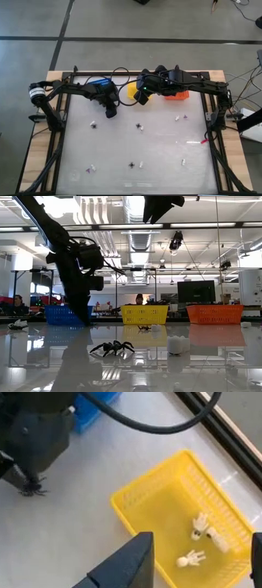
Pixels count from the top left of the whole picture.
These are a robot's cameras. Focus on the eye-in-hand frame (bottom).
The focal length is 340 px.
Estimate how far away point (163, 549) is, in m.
0.402
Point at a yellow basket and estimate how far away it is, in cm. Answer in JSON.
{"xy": [179, 507], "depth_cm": 42.5}
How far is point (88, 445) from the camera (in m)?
0.428
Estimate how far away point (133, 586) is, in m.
0.073
